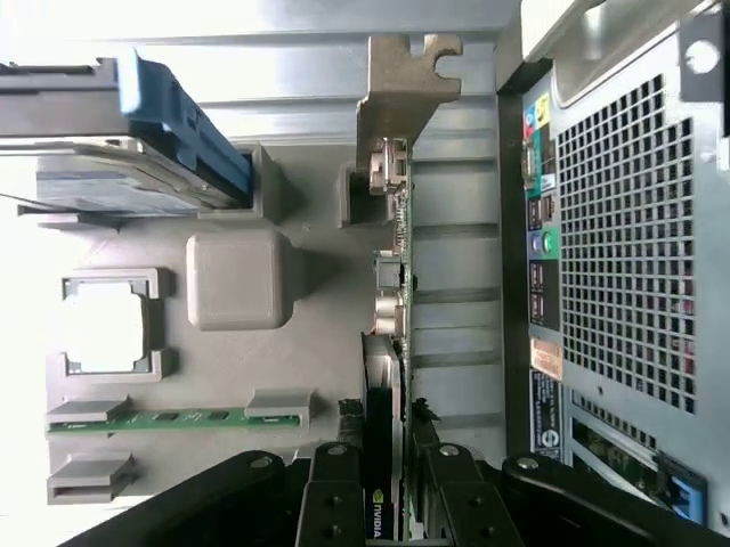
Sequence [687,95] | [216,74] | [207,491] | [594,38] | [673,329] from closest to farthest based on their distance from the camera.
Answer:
[207,491] → [687,95] → [673,329] → [594,38] → [216,74]

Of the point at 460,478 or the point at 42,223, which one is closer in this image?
the point at 460,478

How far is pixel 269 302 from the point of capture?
0.130 metres

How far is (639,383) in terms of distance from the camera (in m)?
0.167

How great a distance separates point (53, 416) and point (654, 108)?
1.025 feet

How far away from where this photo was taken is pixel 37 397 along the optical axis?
0.273 m

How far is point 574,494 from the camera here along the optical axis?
0.288 ft

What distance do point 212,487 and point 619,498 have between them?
0.079 meters

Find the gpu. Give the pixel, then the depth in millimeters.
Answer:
(394, 329), 148 millimeters

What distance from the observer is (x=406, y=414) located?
131 millimetres

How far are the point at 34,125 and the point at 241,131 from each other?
0.165 metres

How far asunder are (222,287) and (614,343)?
0.500 feet

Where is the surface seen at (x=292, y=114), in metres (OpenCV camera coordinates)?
(-0.044, -0.100, 0.273)

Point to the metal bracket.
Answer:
(400, 91)

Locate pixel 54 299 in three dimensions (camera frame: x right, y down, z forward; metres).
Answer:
(-0.181, 0.012, 0.259)

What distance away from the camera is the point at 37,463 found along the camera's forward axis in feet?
0.903

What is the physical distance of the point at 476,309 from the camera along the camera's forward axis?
279 mm

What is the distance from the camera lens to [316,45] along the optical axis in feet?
0.894

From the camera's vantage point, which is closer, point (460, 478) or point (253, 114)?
point (460, 478)
